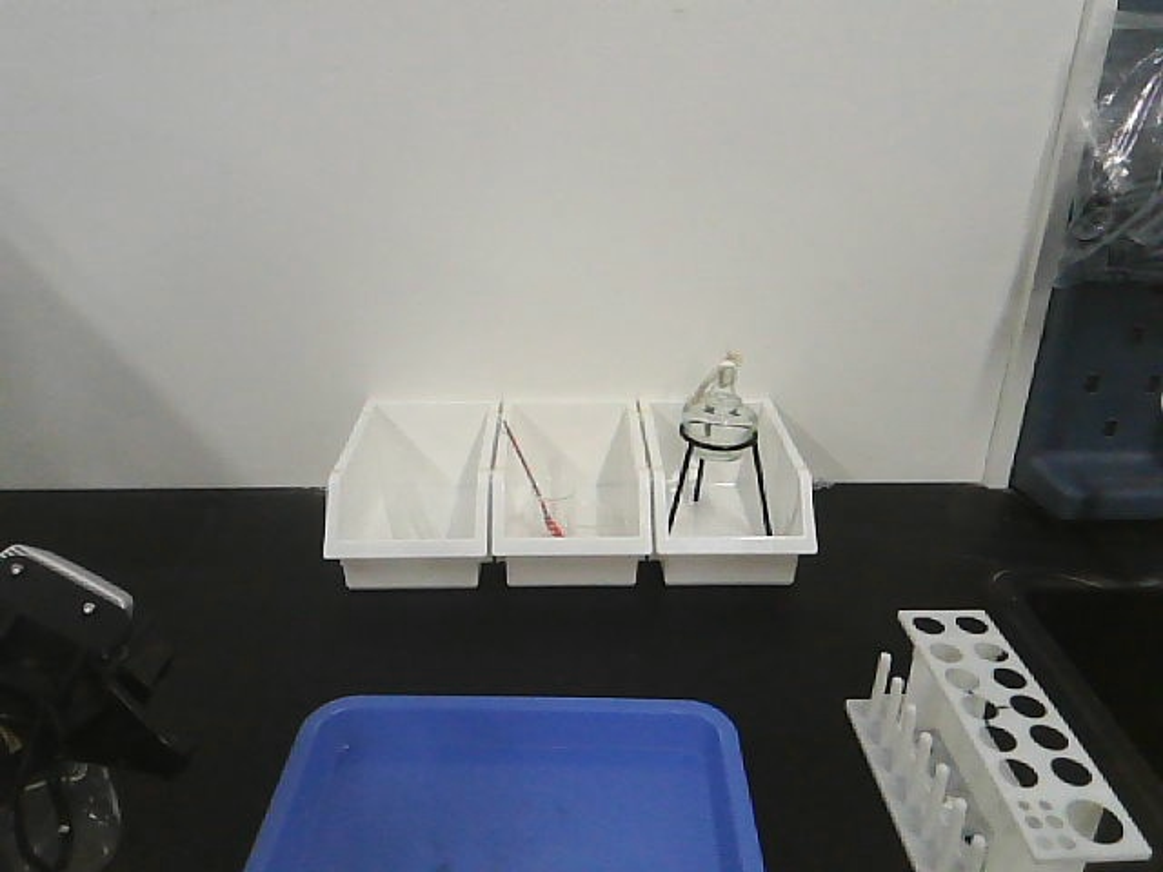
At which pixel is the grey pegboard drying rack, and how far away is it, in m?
(1091, 445), 1.038 m
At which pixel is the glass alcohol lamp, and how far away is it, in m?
(718, 424), 0.937 m
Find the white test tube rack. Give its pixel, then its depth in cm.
(969, 722), 60.3 cm
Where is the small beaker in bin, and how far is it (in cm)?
(536, 524), 98.7 cm
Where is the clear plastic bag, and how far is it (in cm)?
(1113, 238), 87.3 cm
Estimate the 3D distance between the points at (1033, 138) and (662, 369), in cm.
45.2
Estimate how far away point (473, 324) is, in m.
0.999
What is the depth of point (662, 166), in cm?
93.4
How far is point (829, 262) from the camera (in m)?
0.973
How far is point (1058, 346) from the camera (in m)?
0.985
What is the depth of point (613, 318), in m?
1.001
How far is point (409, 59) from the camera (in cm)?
88.8
